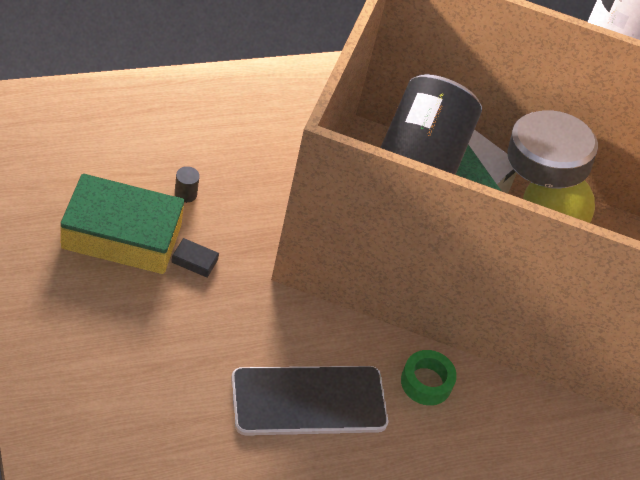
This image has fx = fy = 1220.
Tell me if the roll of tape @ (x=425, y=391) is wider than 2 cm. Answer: yes
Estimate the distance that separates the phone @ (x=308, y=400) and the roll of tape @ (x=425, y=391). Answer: 10.9 cm
